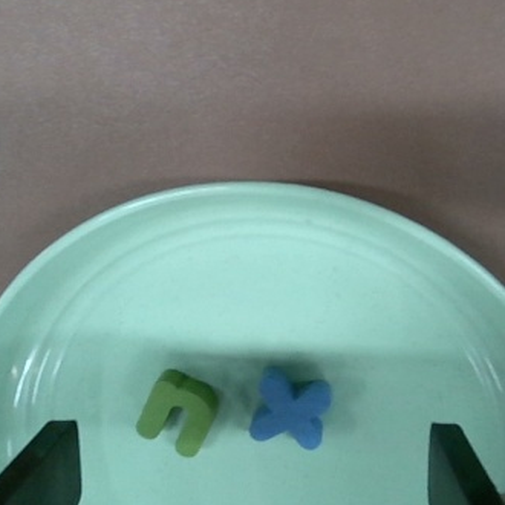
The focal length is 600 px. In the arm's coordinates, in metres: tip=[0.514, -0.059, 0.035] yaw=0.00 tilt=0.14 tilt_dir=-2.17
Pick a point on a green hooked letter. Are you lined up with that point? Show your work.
Green hooked letter: at (198, 412)
Going straight down, the gripper lands at: (267, 401)
Offset right in the image ~ -0.023 m
Offset up in the image ~ -0.005 m
Image right, in the arm's axes = (cos(yaw), sin(yaw)) = (cos(0.00), sin(0.00)) = (1.000, 0.000)
Image up, in the arm's axes = (-sin(yaw), cos(yaw)) = (0.000, 1.000)
Move = offset right * image right + offset up * image up = -0.023 * (1.000, 0.000) + (-0.005) * (0.000, 1.000) = (-0.023, -0.005) m
Target = tip + move = (0.514, -0.059) + (-0.023, -0.005) = (0.491, -0.064) m
Length of the move = sqrt((-0.023)**2 + (-0.005)**2) = 0.024 m
Lined up (within 0.02 m)? 0.024 >= 0.02, so no
